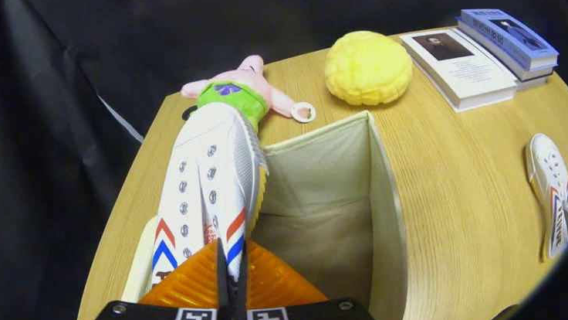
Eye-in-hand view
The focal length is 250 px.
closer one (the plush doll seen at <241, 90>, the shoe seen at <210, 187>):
shoe
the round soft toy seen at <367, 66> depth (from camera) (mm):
363
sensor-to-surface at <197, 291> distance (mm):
89
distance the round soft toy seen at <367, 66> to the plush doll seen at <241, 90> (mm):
214
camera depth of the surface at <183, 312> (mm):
66
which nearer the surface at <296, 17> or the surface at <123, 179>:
surface at <296, 17>
